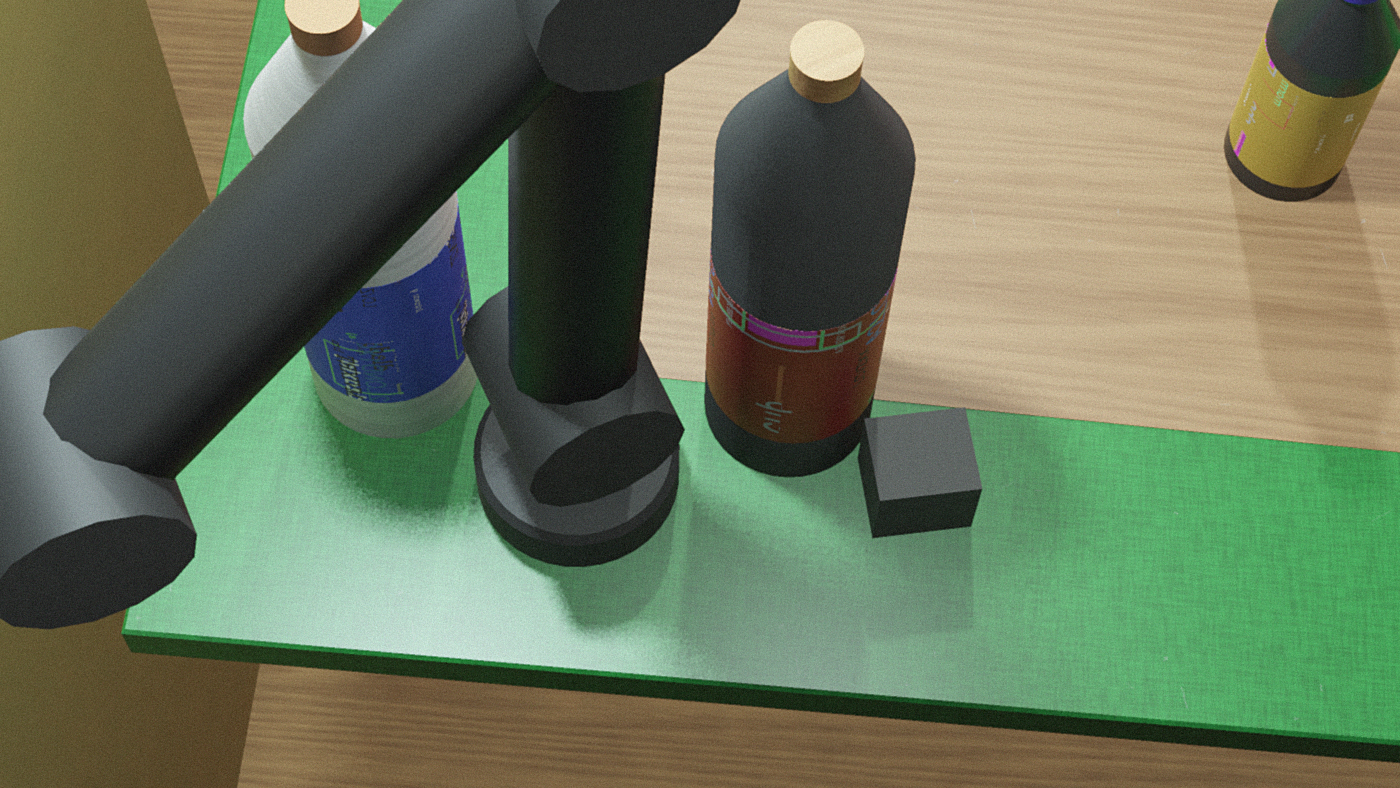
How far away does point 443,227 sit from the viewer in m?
1.069

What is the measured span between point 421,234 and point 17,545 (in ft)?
0.905

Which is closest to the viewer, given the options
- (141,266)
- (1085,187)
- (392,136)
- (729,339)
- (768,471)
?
(392,136)

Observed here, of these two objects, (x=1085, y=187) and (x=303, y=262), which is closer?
(x=303, y=262)

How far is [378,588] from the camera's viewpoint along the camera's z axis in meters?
1.168

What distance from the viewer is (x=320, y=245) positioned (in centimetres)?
82.6

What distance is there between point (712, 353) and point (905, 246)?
17.4 cm

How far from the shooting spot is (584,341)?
1.013m

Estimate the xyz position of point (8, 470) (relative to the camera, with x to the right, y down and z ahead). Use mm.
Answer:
(-253, 28, 849)

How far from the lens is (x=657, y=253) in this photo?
1.261 metres

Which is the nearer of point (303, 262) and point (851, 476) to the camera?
point (303, 262)

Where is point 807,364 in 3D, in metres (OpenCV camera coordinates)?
(0.050, -0.014, 1.091)

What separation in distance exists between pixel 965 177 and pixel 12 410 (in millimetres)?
601

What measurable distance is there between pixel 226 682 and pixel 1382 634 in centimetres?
113.2

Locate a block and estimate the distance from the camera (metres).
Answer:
(919, 472), 1.152 metres

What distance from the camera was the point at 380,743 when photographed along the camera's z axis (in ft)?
6.909

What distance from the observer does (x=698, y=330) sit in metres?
1.239

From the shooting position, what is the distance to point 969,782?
209.9 centimetres
